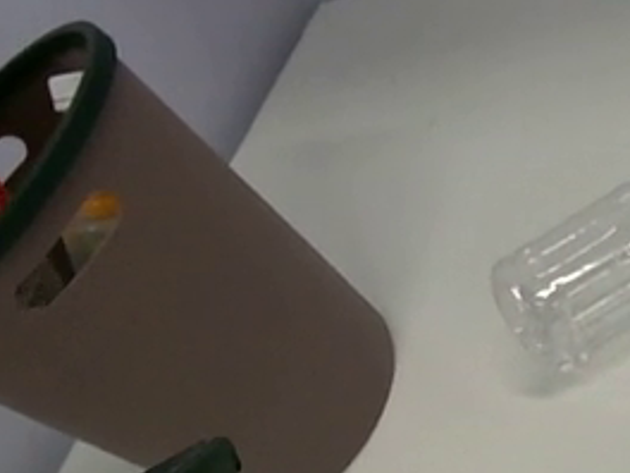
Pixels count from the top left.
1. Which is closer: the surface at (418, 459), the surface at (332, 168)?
The surface at (418, 459).
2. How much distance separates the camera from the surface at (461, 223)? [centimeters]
61.9 centimetres.
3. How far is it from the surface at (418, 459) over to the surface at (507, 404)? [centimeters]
6.1 centimetres.
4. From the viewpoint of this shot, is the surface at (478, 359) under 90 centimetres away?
Yep.
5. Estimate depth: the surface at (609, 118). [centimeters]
58.1 centimetres.
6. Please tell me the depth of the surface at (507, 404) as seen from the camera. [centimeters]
49.7 centimetres.
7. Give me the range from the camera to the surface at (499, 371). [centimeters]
51.6 centimetres.
